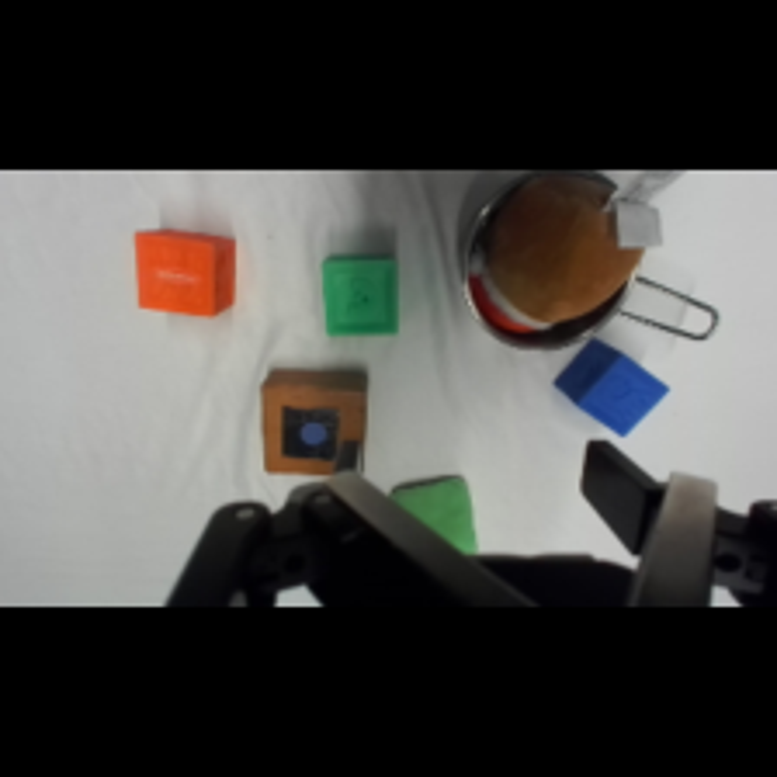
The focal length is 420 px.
Q: need width of the green block seen at (359,293)
A) 11 cm
B) 5 cm
C) 4 cm
D) 8 cm
A: B)
Q: How far from the camera would you say the green block seen at (359,293) is?
A) 32 cm
B) 63 cm
A: A)
